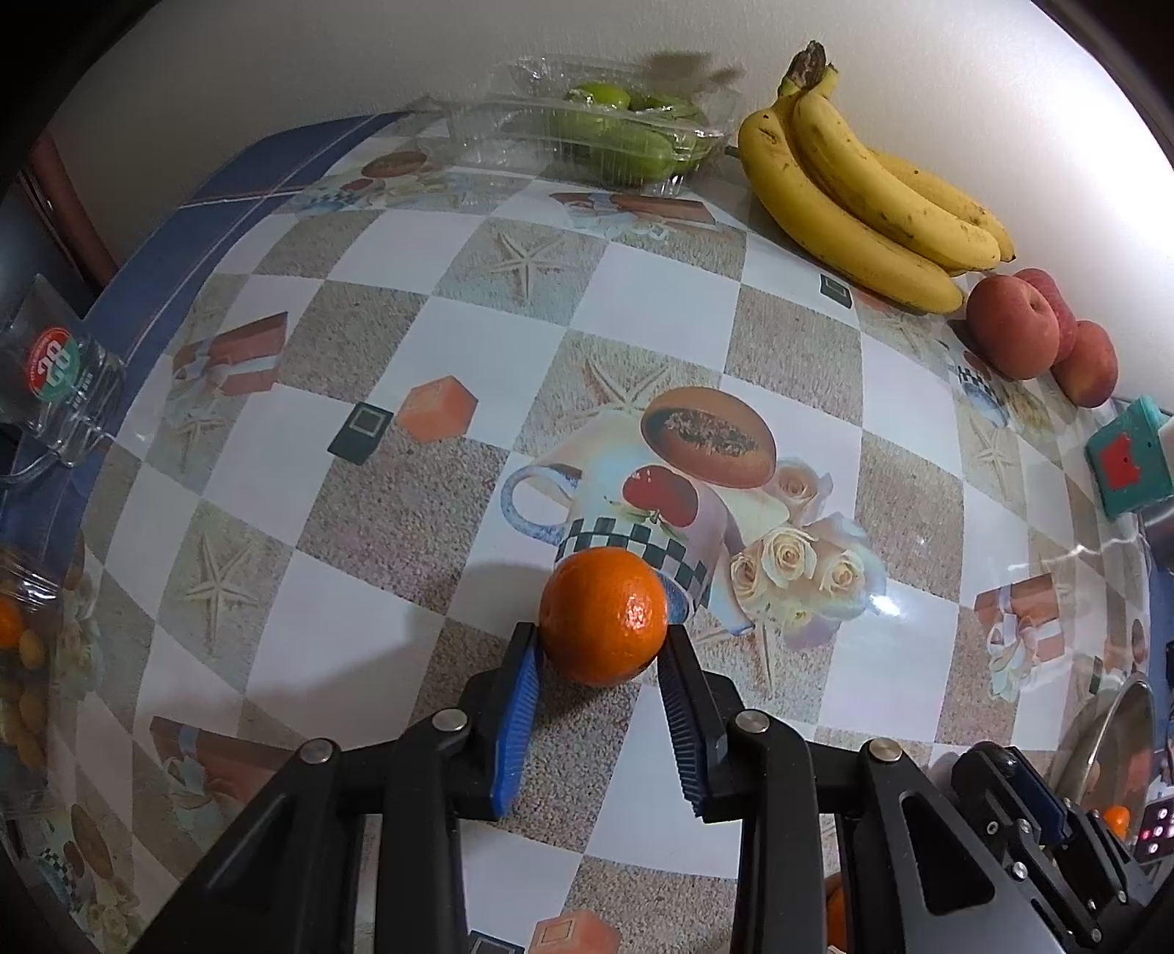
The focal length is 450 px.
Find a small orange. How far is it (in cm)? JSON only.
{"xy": [605, 607], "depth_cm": 10.1}
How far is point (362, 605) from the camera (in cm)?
13.7
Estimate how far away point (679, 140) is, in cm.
18.3
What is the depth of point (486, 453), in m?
0.157
